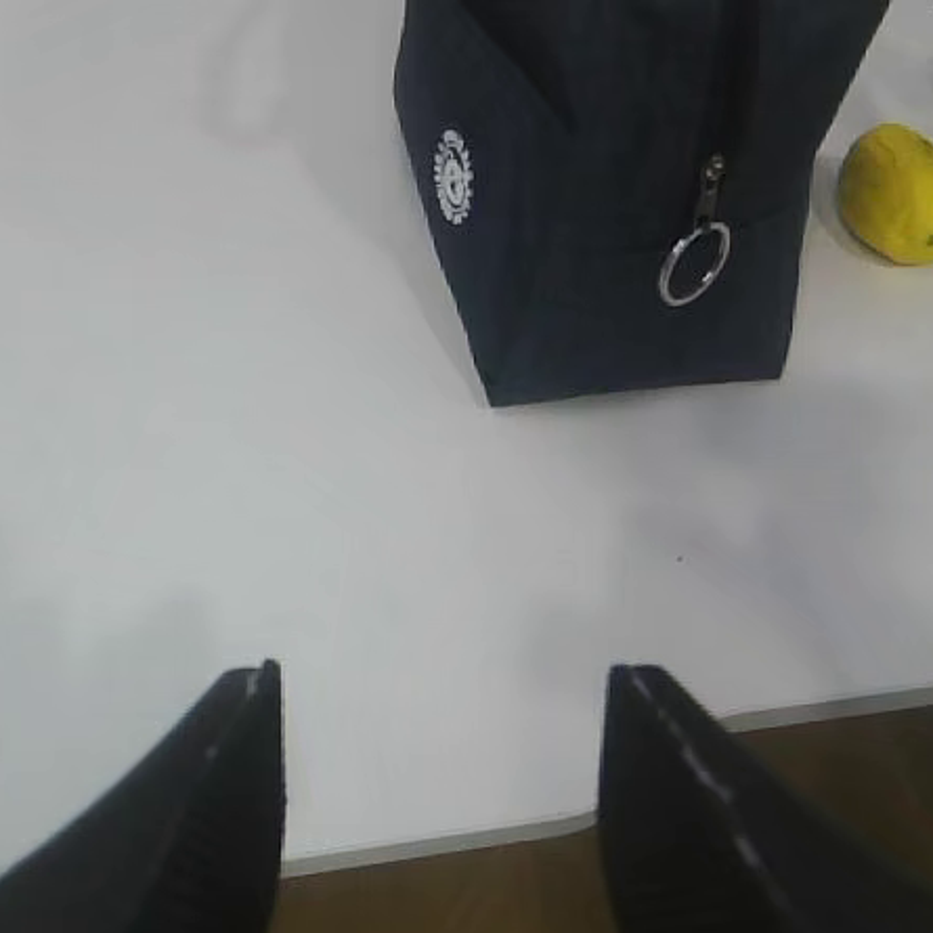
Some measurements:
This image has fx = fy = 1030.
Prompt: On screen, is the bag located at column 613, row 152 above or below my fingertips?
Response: Above

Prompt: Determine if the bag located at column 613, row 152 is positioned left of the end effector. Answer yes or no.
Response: No

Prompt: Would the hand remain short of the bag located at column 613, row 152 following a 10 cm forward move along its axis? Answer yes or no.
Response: Yes

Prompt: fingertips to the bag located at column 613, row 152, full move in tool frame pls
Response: 5.2 cm right, 5.0 cm up and 21.9 cm forward

